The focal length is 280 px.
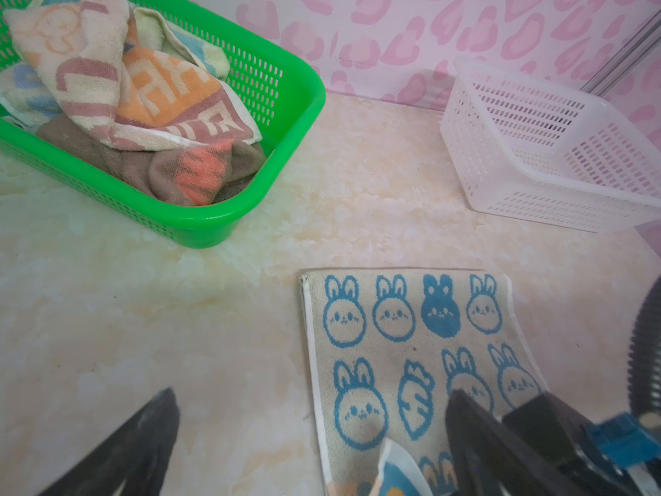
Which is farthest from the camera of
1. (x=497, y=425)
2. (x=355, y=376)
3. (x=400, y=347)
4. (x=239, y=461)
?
(x=400, y=347)

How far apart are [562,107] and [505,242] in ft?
1.035

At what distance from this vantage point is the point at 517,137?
57.9 cm

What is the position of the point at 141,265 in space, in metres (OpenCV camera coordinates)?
(-0.180, 0.016, 0.250)

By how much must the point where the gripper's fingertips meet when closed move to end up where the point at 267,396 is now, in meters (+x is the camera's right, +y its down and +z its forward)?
(-0.046, 0.066, 0.137)

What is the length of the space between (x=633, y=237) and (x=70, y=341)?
0.833 m

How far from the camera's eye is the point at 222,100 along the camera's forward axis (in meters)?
0.298

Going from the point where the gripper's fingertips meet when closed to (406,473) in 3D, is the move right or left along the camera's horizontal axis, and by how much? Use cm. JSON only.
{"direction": "right", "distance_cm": 6.6}

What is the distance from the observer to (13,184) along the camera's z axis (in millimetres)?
249

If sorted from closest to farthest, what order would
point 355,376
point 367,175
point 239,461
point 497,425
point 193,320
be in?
point 497,425 → point 239,461 → point 193,320 → point 355,376 → point 367,175

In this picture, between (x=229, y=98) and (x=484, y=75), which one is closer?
(x=229, y=98)

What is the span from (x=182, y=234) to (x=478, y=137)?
0.402 metres

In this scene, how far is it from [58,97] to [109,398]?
213mm

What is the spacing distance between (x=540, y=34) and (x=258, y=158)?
1.979 feet

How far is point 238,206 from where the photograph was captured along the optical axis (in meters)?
0.201

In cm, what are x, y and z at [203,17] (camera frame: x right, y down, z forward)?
(-15.5, -26.1, 32.3)

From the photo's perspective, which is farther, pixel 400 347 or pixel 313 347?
pixel 400 347

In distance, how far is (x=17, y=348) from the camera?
7.53 inches

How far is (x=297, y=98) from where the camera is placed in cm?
33.7

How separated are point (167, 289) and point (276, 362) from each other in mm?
118

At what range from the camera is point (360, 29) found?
47.1 cm

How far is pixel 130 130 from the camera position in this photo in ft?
0.697

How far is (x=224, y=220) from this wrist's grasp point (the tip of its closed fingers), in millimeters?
143

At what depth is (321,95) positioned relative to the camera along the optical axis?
0.307 metres

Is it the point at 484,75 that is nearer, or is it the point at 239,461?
the point at 239,461

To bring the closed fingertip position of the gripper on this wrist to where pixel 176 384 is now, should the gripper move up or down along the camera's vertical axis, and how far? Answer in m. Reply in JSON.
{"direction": "down", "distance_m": 0.052}

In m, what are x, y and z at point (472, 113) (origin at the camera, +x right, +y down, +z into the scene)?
(0.203, -0.182, 0.419)
